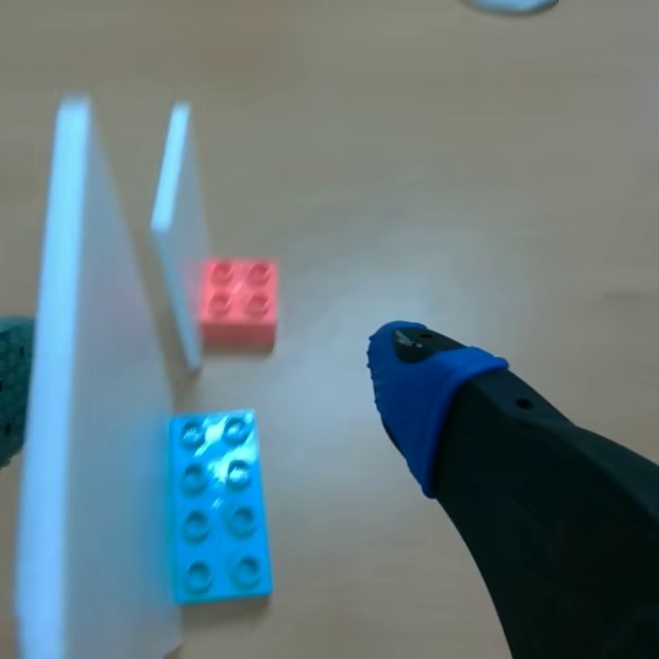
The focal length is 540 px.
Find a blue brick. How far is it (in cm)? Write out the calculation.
Location: (221, 507)
Edge pixels: (208, 412), (223, 599)
Apparent size = sqrt((223 - 208)^2 + (599 - 412)^2) = 188 px
Real size: about 6.4 cm
Distance from the camera = focal length * real size / apparent size = 540 * 6.4 / 188 = 18.4 cm
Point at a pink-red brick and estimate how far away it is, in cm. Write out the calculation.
Location: (239, 301)
Edge pixels: (237, 348), (241, 260)
Apparent size = sqrt((241 - 237)^2 + (348 - 260)^2) = 88 px
Real size: about 4.0 cm
Distance from the camera = focal length * real size / apparent size = 540 * 4.0 / 88 = 24.5 cm
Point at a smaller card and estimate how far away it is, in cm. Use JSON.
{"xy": [176, 227], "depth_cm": 17.0}
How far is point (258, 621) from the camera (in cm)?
19.3
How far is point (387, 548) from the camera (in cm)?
20.7
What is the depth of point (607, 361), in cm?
25.4
